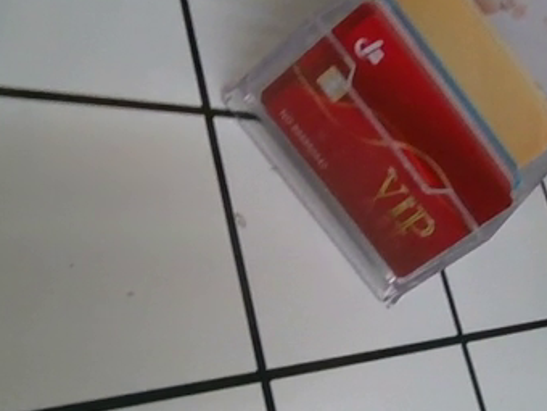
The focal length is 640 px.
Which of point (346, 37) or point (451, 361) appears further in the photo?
point (451, 361)

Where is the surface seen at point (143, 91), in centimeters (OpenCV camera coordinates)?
(-4.6, -4.0, 23.4)

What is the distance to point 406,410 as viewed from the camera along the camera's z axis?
0.235 metres

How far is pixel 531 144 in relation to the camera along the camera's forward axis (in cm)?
24.8

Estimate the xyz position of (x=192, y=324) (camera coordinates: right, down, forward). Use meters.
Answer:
(-0.026, 0.039, 0.206)

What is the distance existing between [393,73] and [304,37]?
0.119 ft

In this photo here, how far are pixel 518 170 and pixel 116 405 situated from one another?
0.165m

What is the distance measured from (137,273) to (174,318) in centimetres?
1.8

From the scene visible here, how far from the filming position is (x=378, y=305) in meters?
0.249

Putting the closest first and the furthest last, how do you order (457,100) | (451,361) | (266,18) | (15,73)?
(15,73)
(457,100)
(451,361)
(266,18)

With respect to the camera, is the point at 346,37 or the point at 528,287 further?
the point at 528,287

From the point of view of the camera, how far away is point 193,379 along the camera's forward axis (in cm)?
19.9

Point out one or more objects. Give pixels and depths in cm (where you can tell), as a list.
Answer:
- credit cards (399, 142): 23.3 cm
- clear plastic box (303, 190)

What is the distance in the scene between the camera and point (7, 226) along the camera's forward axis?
19.0cm

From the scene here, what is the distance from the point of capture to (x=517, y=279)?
30.0 cm

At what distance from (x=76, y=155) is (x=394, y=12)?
0.123m

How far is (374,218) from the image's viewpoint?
0.802 ft

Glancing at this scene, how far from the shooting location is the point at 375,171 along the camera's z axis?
23.9 cm
